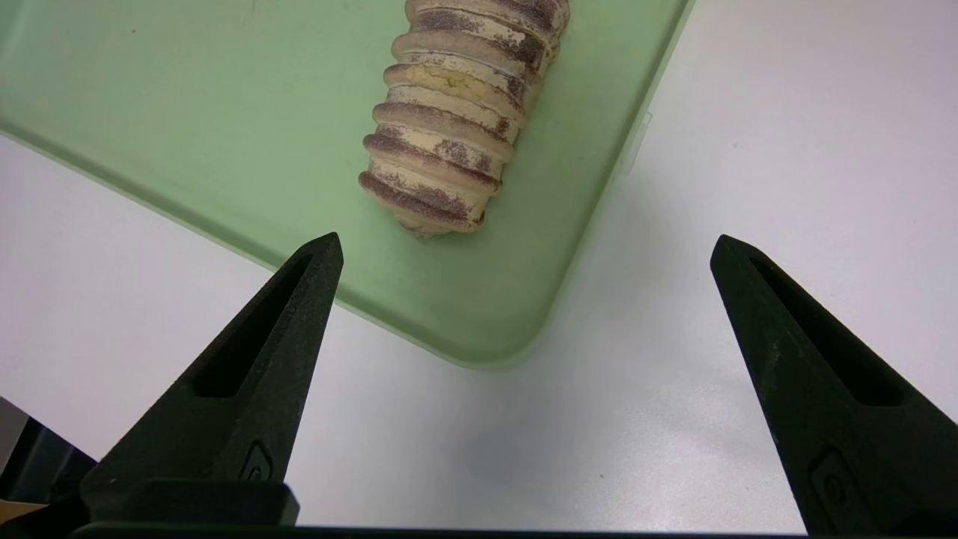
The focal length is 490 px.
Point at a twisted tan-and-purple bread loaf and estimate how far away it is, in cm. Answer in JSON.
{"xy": [477, 49], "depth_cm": 19.5}
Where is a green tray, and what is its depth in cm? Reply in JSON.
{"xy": [200, 102], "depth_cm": 26.8}
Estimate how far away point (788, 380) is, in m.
0.083
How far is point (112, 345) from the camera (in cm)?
26.9
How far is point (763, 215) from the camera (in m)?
0.208
